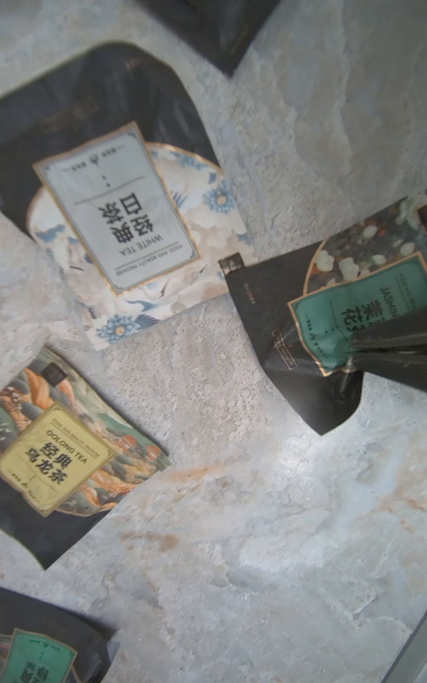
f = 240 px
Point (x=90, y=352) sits 0.113 m from the camera.
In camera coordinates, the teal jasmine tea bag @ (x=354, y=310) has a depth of 0.098 m.
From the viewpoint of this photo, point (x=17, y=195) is 0.103 m away.
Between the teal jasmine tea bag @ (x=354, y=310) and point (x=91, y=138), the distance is 0.124 m.
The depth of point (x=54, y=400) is 0.118 m.
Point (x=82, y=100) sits 0.097 m from the camera.
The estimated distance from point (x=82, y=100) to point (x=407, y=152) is 0.123 m.
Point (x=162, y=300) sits 0.103 m from the camera.
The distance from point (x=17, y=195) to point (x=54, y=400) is 0.093 m.
